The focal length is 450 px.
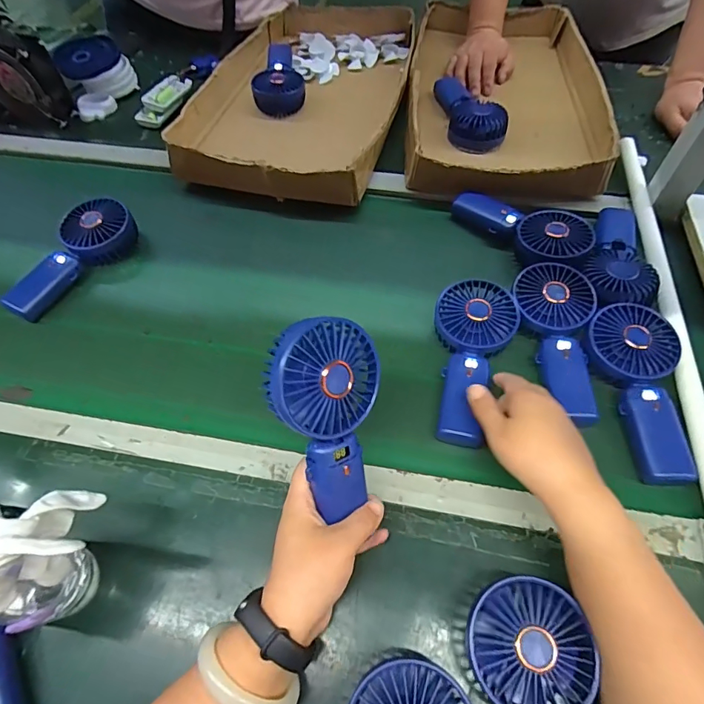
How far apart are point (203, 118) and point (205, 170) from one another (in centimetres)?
15.0

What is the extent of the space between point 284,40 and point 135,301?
0.662 m

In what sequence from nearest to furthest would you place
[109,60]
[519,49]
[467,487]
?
1. [467,487]
2. [109,60]
3. [519,49]

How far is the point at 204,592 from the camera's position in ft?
1.208

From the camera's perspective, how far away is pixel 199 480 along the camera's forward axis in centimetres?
41.6

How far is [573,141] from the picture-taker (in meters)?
0.703

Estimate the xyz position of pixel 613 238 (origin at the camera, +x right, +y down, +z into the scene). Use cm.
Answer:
(32.5, -14.1, 55.5)

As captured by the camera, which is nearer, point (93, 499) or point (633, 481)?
point (93, 499)

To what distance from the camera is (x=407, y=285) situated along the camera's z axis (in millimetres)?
586

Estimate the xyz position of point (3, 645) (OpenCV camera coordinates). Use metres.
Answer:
(-0.258, 0.218, 0.330)

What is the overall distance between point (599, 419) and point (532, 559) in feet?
0.552

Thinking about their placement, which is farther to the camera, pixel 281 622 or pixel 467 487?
pixel 467 487

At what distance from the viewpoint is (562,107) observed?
29.31 inches

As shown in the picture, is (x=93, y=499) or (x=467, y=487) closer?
(x=93, y=499)

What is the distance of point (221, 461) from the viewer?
16.89 inches

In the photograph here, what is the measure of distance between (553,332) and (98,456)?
18.74 inches

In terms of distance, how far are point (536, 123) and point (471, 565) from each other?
69.3 centimetres

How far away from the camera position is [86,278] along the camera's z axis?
56.0cm

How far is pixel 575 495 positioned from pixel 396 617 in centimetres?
17.2

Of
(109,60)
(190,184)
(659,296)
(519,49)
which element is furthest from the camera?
(519,49)

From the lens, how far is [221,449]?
1.435 ft

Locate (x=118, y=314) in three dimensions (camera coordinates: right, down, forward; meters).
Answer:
(-0.280, -0.045, 0.535)

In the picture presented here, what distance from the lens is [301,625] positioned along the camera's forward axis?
29.6 centimetres
